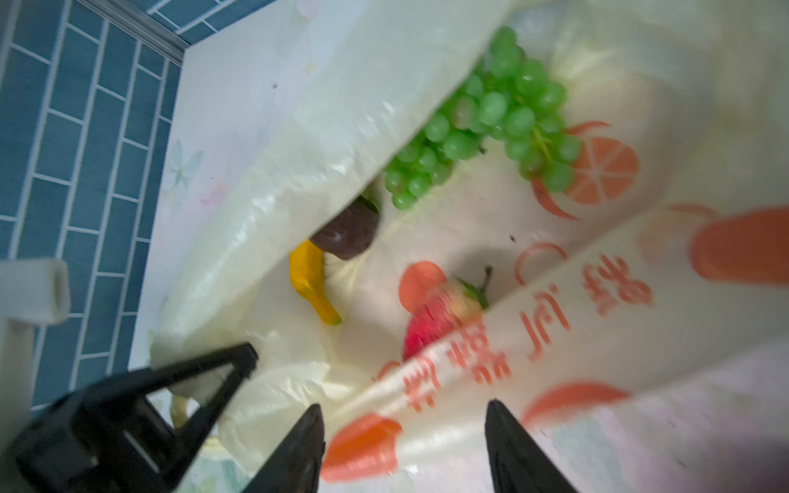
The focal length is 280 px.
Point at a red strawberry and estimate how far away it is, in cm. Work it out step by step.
Position in the image: (456, 303)
Endpoints: (434, 291), (456, 328)
Size in pixels = √((456 - 434)² + (328 - 291)²) = 43 px
Physical size ≈ 2.5 cm
Depth = focal length · physical size / size in pixels = 280 · 2.5 / 43 = 16.3 cm
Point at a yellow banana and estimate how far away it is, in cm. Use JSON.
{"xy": [308, 255], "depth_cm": 25.1}
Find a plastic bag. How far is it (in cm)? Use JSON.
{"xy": [672, 72], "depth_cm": 17.3}
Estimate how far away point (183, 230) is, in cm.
42.7
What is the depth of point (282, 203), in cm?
14.6
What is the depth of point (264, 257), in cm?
15.8
